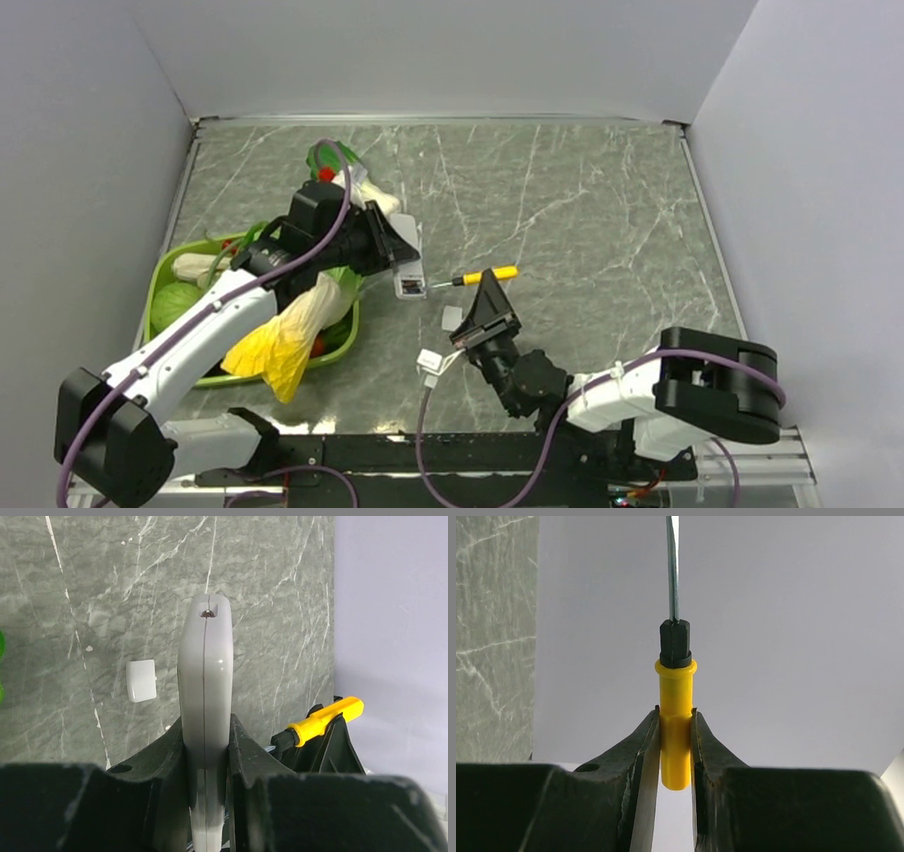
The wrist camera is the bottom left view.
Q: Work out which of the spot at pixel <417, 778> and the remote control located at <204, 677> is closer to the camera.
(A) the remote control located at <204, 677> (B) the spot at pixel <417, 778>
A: (A)
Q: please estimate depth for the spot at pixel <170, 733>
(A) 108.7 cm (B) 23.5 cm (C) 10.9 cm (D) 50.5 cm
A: (C)
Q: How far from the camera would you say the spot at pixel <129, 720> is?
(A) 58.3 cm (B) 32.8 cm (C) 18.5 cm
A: (B)
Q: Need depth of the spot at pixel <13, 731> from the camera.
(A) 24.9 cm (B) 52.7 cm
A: (A)
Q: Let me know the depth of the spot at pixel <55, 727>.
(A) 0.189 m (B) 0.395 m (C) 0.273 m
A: (C)
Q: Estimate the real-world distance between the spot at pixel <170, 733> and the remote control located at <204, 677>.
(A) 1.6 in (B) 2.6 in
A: (A)
